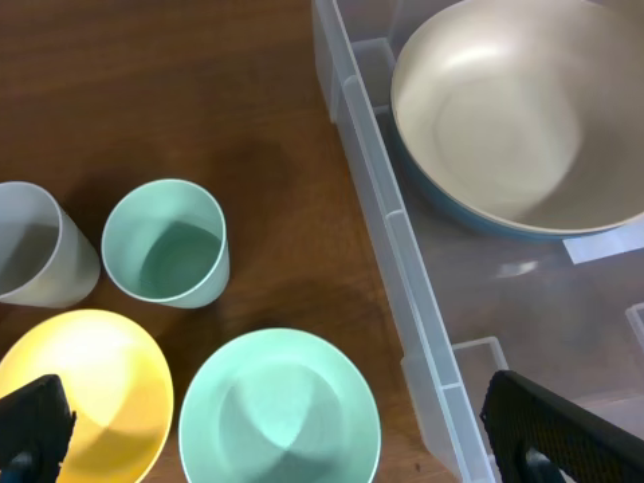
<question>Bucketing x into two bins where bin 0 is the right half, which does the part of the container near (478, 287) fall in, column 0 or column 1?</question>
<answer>Column 0</answer>
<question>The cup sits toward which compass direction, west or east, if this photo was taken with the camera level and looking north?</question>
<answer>West</answer>
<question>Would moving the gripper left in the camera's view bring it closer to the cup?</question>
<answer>Yes</answer>
